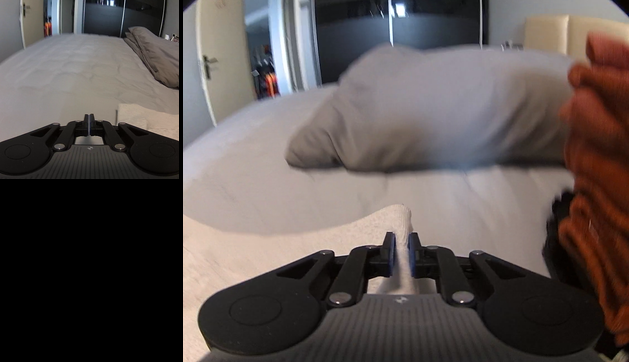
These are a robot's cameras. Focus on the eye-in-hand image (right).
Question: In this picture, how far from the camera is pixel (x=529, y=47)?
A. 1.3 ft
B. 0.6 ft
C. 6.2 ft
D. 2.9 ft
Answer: D.

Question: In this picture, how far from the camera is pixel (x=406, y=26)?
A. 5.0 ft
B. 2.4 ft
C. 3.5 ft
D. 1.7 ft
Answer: A.

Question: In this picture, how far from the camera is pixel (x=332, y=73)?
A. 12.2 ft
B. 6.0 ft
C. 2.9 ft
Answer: B.

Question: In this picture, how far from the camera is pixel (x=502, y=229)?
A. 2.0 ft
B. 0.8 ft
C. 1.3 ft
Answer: B.

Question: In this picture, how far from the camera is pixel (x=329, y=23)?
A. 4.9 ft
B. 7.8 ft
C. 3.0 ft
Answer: A.

